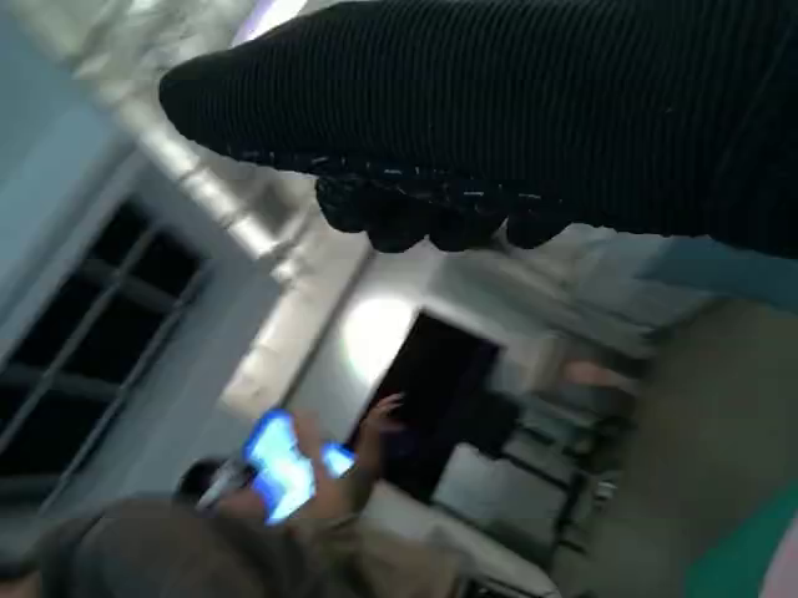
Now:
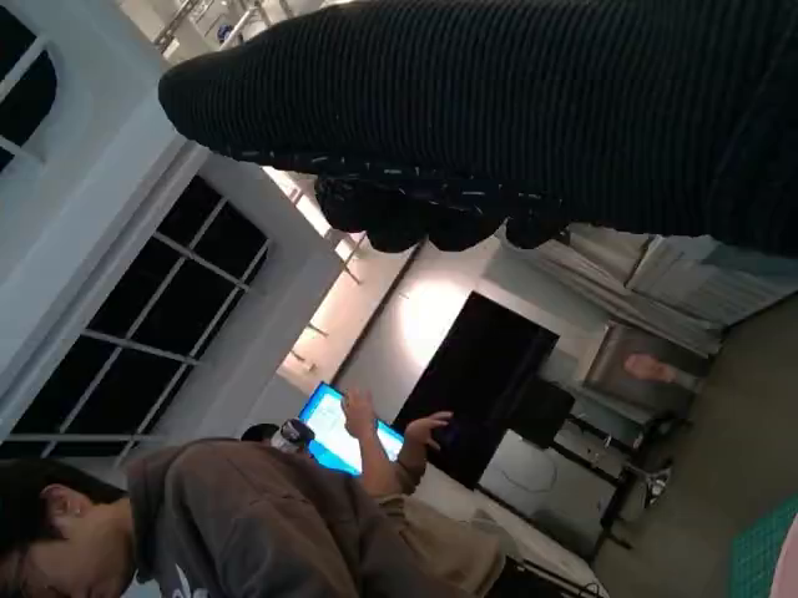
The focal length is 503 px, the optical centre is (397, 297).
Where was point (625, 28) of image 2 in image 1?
on the gripper
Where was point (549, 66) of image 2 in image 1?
on the gripper
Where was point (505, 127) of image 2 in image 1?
on the gripper
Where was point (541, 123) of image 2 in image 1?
on the gripper
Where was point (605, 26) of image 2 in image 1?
on the gripper
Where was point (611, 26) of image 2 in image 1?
on the gripper
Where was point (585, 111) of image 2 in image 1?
on the gripper
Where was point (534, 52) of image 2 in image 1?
on the gripper
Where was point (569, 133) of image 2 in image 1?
on the gripper
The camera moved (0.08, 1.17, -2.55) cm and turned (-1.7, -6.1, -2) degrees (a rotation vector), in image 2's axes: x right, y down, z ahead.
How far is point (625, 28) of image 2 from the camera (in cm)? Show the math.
In image 1: it moves with the camera, so can't triangulate
Depth by eye ≈ 5.7 cm
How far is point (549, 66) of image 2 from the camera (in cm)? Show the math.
In image 1: it moves with the camera, so can't triangulate
Depth by eye ≈ 6.0 cm
